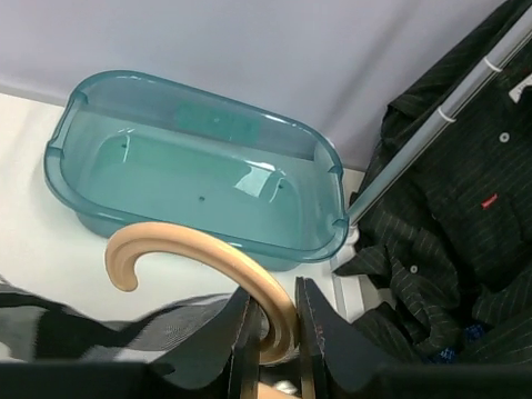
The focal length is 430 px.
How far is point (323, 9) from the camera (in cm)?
55.6
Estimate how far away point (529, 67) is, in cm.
48.1
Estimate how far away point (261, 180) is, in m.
0.674
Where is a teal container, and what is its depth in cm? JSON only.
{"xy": [146, 147], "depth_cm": 62.5}
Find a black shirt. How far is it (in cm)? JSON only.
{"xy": [509, 230], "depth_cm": 49.8}
